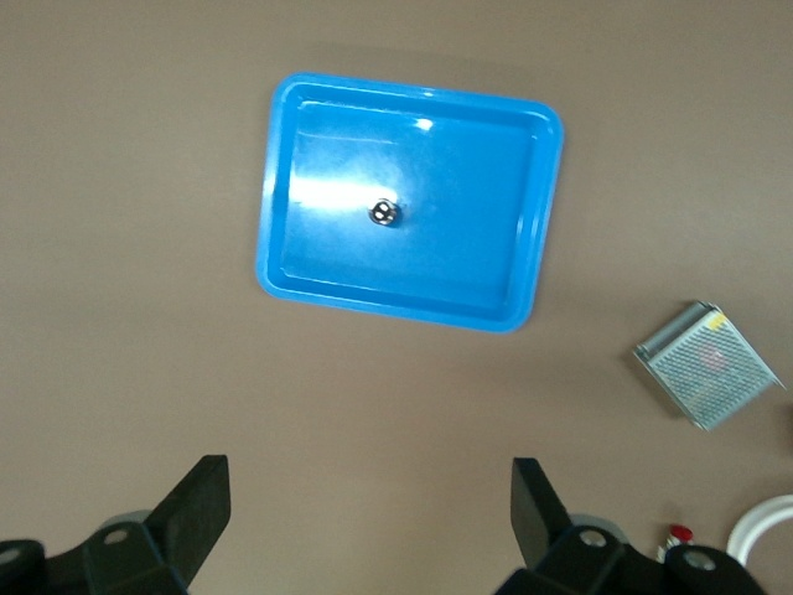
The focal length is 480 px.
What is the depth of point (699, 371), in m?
0.55
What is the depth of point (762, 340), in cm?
57.9
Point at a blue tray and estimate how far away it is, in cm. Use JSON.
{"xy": [405, 201], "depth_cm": 58.5}
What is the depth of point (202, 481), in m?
0.13
